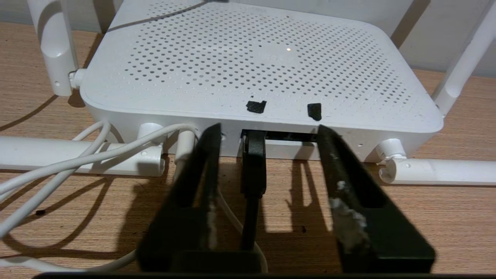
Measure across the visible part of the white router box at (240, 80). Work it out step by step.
Actual size ≈ 20.2 cm
Endpoints: (91, 60), (436, 107)
Size in the image = √((436 − 91)² + (107 − 60)²) = 348 px
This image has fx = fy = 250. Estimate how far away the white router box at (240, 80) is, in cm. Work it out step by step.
Depth = focal length × actual size / size in the image = 250 × 20.2 / 348 = 14.5 cm
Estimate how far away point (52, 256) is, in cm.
10.7
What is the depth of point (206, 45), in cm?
15.1
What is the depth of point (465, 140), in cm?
19.4
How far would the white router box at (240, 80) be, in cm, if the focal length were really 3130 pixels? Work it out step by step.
Depth = focal length × actual size / size in the image = 3130 × 20.2 / 348 = 181.7 cm
